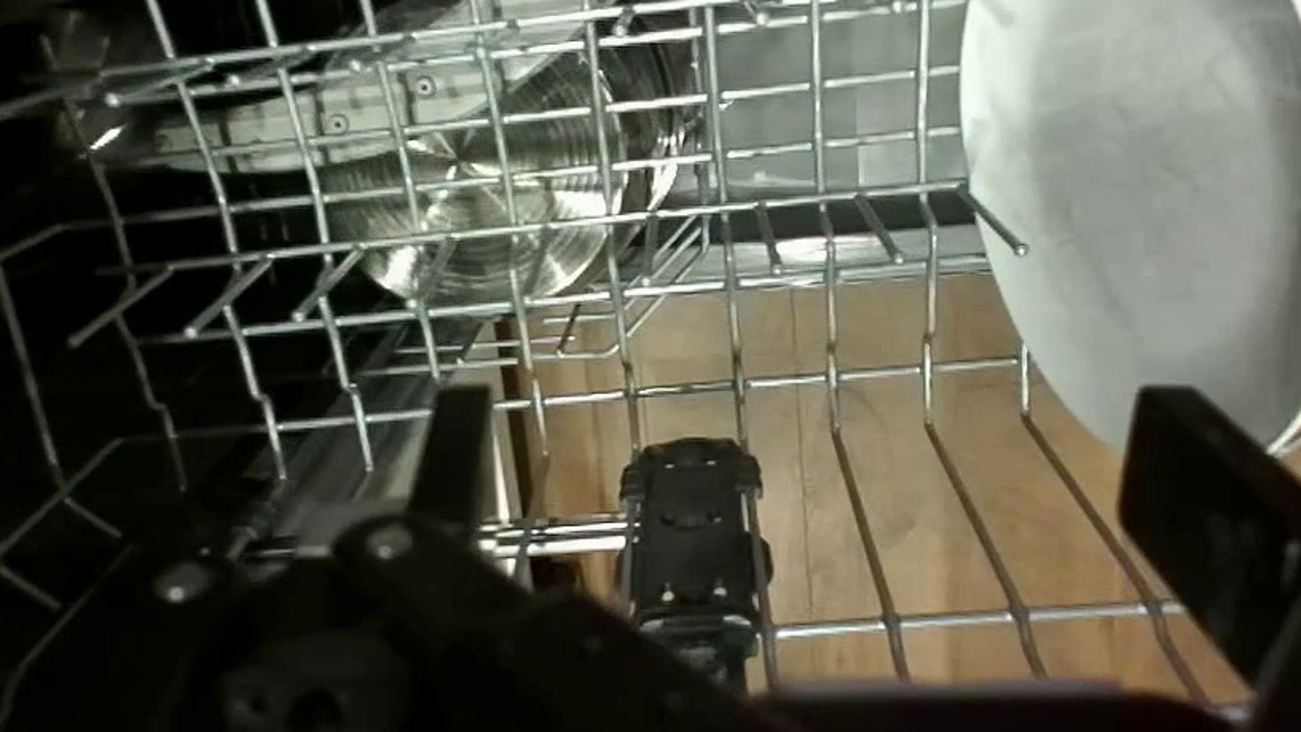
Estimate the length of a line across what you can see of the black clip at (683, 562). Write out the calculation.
True size: about 5.6 cm
Endpoints: (619, 561), (771, 564)
Size in the image = sqrt((771 - 619)^2 + (564 - 561)^2) = 152 px
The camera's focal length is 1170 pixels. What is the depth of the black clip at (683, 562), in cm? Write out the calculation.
Depth = focal length * true size / size in the image = 1170 * 5.6 / 152 = 43.1 cm
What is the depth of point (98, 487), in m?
0.511
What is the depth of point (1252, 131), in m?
0.316
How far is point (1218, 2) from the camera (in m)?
0.314
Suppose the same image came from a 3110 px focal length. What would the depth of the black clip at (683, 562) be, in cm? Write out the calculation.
Depth = focal length * true size / size in the image = 3110 * 5.6 / 152 = 114.6 cm
